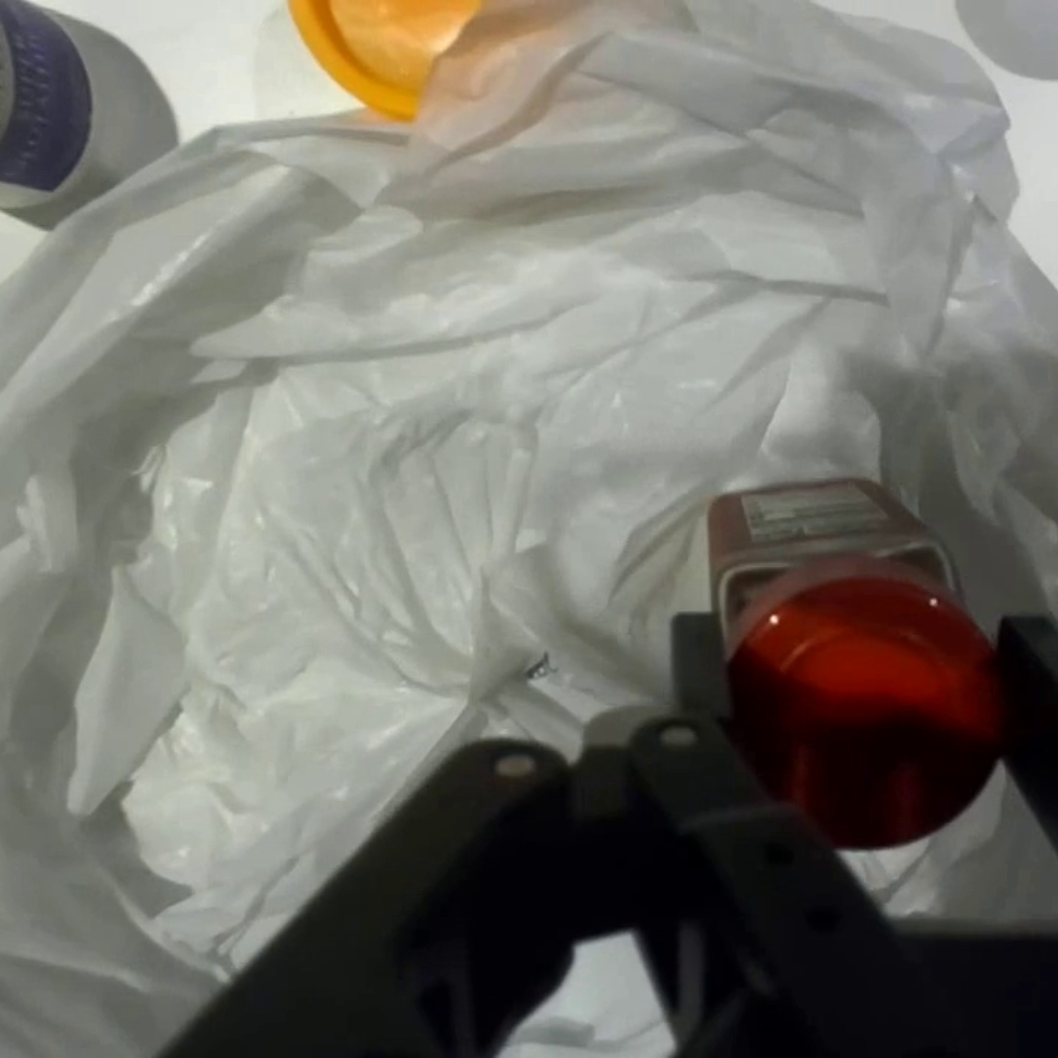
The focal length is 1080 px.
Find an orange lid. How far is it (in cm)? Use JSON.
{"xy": [863, 678], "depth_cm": 15.7}
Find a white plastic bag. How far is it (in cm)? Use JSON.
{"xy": [229, 531], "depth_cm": 26.8}
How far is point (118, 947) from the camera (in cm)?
26.2
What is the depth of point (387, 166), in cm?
20.3
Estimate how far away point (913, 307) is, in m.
0.207
